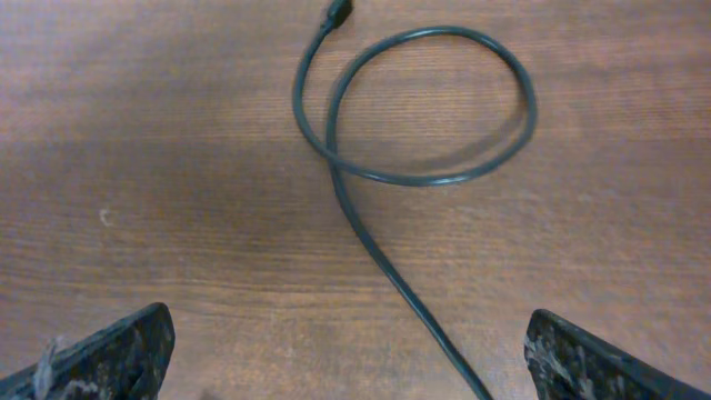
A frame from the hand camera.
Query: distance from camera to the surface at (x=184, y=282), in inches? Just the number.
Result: 8.0
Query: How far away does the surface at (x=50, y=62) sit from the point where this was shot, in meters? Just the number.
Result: 0.263
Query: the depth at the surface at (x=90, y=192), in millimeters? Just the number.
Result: 227
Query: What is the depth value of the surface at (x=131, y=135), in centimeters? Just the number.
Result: 23.7
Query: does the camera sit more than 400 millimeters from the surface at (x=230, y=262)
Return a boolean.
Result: false
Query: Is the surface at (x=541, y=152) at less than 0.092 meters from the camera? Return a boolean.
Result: false
